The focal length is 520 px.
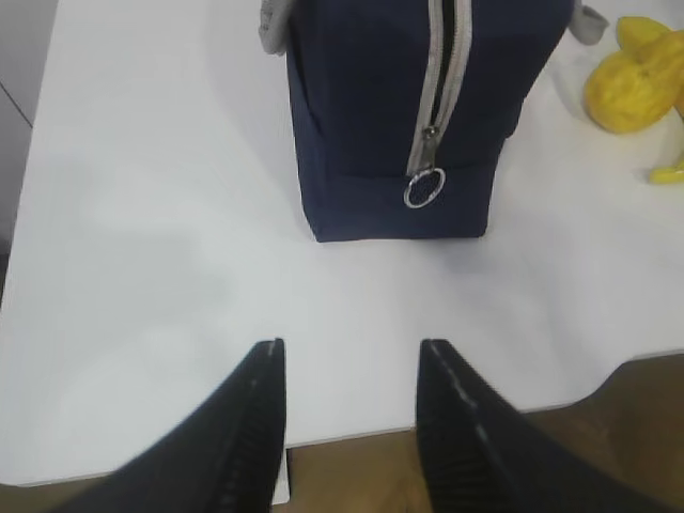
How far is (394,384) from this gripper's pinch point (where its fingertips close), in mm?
291

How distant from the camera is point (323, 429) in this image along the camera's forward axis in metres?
0.38

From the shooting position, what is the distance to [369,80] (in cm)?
29.6

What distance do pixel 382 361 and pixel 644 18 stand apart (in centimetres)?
43.9

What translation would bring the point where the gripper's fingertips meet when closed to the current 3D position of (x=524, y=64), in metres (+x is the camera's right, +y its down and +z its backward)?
(0.096, -0.126, -0.165)

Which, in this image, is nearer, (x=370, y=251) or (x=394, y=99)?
(x=394, y=99)

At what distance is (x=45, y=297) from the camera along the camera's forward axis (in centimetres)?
41.9

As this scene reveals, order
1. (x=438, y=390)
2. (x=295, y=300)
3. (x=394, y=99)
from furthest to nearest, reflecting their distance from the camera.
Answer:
1. (x=295, y=300)
2. (x=394, y=99)
3. (x=438, y=390)

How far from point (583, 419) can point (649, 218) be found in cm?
18.6

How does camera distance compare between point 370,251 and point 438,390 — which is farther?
point 370,251

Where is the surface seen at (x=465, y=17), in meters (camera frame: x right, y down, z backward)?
(0.061, -0.110, -0.263)

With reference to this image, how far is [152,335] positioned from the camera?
40.9 cm

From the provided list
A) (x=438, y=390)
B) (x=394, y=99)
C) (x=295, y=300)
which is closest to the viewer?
(x=438, y=390)

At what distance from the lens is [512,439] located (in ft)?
0.26

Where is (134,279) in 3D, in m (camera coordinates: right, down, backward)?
(-0.168, 0.033, -0.428)

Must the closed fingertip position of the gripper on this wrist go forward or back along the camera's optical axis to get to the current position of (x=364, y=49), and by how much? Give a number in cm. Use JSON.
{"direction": "forward", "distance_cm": 15.6}

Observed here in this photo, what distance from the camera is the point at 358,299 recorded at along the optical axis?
424 millimetres

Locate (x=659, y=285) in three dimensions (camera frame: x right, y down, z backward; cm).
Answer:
(26.1, 3.8, -43.5)

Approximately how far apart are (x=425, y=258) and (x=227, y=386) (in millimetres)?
358

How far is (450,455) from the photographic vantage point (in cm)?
9.0

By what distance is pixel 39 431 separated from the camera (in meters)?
0.38

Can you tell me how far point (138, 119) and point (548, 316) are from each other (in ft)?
1.31

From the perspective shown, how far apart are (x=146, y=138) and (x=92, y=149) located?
0.157 feet

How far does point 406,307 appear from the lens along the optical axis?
42.3 centimetres

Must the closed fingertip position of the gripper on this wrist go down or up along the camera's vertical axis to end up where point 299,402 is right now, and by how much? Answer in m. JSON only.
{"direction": "down", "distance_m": 0.090}

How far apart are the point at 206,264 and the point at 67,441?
15.9 cm
